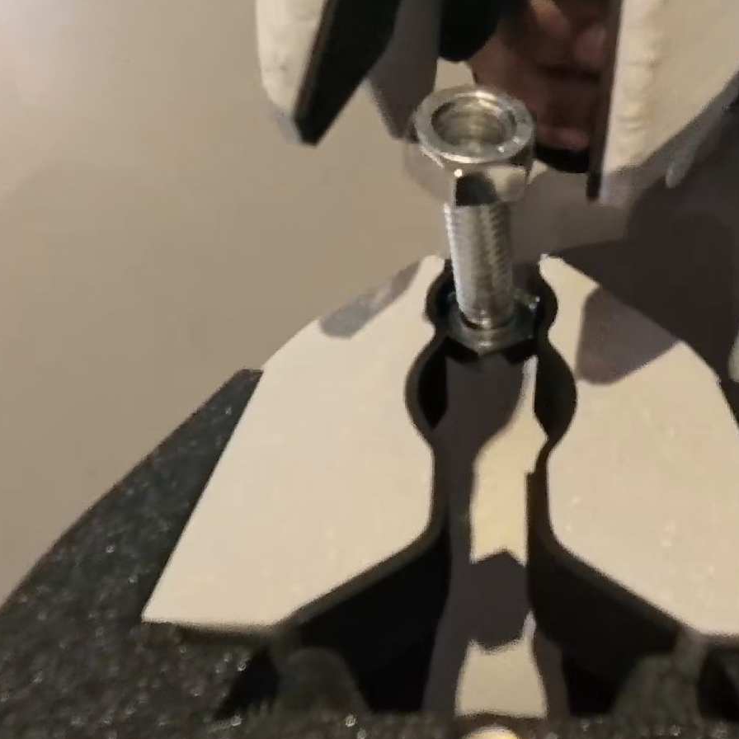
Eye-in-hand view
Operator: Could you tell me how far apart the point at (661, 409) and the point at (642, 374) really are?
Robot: 0.7 centimetres
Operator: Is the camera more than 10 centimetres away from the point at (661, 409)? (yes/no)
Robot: No
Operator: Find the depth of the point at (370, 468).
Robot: 8.2 centimetres
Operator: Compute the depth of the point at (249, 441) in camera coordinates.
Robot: 8.8 centimetres
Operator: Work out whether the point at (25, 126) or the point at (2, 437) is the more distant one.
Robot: The point at (25, 126)
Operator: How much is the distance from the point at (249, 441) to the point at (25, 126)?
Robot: 27.0 centimetres
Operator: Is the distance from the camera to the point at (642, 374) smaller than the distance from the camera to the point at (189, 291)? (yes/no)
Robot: Yes
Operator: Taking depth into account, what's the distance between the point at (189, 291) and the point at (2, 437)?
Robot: 6.8 centimetres
